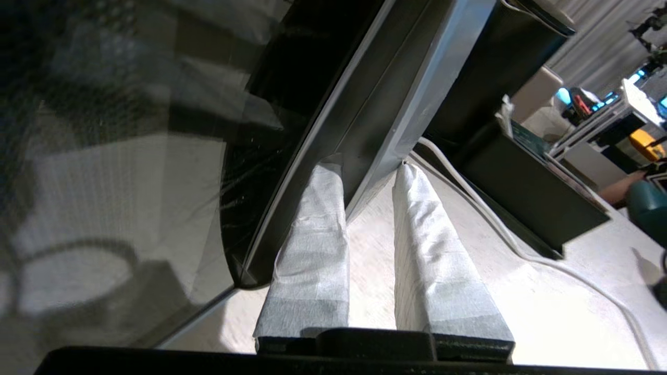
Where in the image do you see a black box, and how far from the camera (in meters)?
(521, 192), 0.425 meters

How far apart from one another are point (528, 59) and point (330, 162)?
0.348 metres

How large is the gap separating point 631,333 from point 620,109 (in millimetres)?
1938

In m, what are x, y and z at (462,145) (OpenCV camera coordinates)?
(0.175, -0.058, 0.457)

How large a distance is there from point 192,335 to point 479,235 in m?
0.334

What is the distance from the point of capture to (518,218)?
0.444 metres

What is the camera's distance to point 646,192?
142.6cm

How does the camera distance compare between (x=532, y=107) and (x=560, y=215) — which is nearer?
(x=560, y=215)

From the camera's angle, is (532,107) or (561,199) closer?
(561,199)

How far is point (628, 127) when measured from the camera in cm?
213.2

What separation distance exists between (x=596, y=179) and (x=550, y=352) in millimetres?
2103

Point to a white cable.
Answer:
[521, 250]

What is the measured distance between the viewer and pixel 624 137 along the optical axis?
2.174 meters

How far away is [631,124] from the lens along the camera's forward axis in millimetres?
2118

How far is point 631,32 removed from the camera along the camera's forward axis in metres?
2.699

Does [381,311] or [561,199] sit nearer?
[381,311]

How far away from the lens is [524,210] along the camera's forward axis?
435 millimetres

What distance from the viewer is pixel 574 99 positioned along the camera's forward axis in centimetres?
236.4

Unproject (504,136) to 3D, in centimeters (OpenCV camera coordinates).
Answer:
(20.5, -6.2, 40.2)
